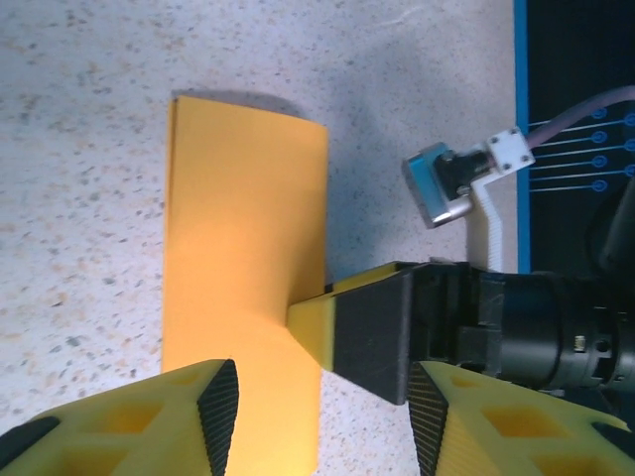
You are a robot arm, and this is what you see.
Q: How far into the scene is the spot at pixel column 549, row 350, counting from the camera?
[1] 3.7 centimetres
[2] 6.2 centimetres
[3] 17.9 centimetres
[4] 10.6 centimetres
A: [3] 17.9 centimetres
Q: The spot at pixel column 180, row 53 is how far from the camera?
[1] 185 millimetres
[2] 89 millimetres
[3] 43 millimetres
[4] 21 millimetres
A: [1] 185 millimetres
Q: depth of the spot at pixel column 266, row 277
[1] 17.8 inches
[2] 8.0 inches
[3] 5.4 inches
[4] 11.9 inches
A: [2] 8.0 inches
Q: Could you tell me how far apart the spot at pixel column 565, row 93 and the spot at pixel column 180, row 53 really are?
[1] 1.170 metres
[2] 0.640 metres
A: [2] 0.640 metres
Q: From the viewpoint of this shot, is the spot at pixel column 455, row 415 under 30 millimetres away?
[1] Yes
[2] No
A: [2] No
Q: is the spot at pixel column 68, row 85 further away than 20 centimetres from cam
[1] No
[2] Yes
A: [1] No
